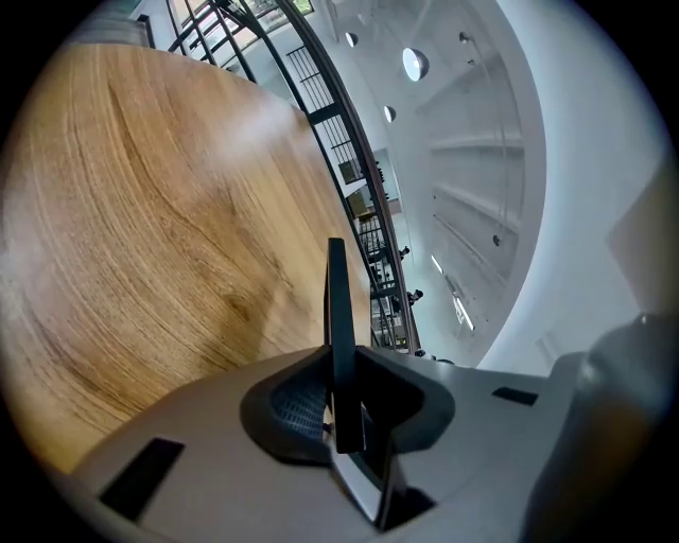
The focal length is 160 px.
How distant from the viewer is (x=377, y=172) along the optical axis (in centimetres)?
76.6

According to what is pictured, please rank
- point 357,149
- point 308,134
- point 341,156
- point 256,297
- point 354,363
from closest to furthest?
point 354,363, point 256,297, point 308,134, point 357,149, point 341,156

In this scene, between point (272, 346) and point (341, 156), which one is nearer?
point (272, 346)

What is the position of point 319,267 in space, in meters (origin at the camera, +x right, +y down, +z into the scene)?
(-0.048, -0.005, 0.373)

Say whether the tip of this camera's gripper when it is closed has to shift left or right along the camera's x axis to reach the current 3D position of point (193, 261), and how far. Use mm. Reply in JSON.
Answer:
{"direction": "left", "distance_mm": 143}

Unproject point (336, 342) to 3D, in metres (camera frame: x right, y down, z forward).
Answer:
(-0.002, 0.048, 0.101)

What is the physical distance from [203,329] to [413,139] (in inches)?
232.48

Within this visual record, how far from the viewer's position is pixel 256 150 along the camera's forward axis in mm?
222

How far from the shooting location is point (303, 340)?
0.823 ft

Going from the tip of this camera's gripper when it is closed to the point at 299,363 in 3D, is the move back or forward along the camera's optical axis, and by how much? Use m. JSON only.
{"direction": "back", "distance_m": 0.031}

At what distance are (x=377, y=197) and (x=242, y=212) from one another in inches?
31.50

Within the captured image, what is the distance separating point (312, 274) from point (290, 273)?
0.08 meters

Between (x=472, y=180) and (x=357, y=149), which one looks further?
(x=472, y=180)

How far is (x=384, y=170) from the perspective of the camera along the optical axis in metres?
5.29

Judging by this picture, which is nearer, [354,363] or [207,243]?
[354,363]

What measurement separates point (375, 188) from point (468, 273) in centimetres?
476.3

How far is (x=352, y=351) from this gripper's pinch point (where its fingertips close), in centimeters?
1.2

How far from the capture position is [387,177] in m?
5.45

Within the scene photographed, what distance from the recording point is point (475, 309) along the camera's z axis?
11.970 ft

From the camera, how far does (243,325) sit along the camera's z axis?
0.509 ft

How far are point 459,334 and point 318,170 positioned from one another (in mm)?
5695

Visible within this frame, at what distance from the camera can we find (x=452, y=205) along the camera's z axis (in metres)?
3.94

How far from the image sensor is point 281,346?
0.656 feet

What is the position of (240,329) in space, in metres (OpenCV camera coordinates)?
(-0.107, 0.064, 0.150)

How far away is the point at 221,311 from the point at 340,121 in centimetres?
620.6

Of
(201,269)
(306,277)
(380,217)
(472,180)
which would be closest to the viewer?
(201,269)

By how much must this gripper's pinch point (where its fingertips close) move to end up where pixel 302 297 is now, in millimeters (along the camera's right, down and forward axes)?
(-75, -4, 172)
